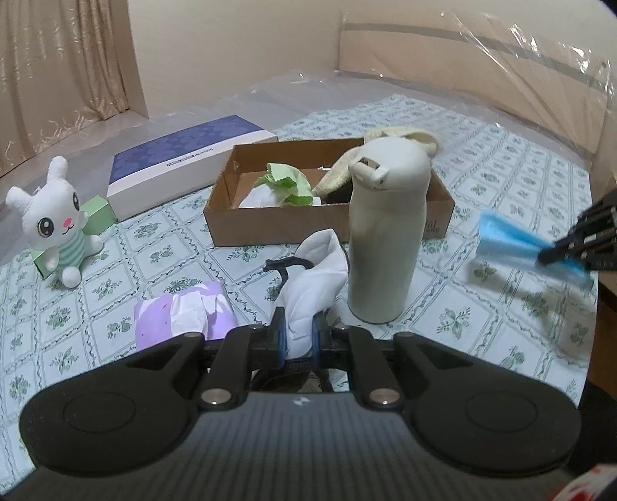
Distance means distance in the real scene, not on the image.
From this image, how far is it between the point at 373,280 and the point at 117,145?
0.968 meters

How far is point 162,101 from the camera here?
3.531 ft

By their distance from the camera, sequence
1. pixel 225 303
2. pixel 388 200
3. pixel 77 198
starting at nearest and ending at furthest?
pixel 388 200, pixel 225 303, pixel 77 198

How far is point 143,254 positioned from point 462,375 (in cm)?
43.7

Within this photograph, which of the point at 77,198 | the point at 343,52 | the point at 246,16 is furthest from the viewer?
the point at 343,52

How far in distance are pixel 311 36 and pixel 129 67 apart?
1.019 m

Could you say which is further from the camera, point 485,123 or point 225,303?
point 485,123

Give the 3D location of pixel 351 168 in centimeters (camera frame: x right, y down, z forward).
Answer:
(3.7, -5.4, 20.1)

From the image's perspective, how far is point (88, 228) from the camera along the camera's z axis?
1.379 ft

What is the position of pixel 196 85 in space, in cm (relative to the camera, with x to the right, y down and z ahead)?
(-48.3, -73.7, 113.1)

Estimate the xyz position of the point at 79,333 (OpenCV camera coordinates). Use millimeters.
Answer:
(-288, 118, 281)

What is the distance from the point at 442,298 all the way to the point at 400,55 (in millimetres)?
1491

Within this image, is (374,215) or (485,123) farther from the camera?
(485,123)

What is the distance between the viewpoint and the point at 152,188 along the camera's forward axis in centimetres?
47.1

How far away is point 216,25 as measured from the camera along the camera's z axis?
39.99 inches

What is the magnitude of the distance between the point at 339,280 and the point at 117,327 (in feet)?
0.965

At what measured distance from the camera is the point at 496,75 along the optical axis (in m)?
0.911

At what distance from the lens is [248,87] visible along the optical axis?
4.240 ft

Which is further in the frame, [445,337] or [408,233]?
[445,337]

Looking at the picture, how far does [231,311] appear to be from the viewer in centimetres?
24.8

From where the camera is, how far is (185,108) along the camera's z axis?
3.463 feet

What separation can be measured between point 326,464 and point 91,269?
0.474m

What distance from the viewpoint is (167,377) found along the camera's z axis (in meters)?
0.064
